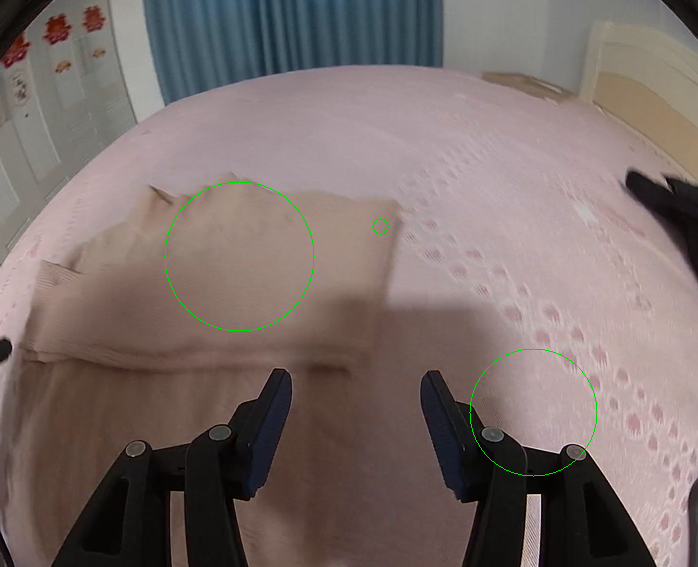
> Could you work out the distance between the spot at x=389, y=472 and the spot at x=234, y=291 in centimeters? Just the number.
14.3
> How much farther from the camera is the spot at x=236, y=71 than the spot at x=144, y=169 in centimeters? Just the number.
102.5
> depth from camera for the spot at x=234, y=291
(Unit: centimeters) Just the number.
18.5
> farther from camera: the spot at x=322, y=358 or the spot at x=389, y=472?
spot at x=322, y=358
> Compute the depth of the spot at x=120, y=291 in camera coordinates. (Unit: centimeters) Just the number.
19.2
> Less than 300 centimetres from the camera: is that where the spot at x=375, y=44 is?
yes
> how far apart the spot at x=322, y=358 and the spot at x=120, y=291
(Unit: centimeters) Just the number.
18.1
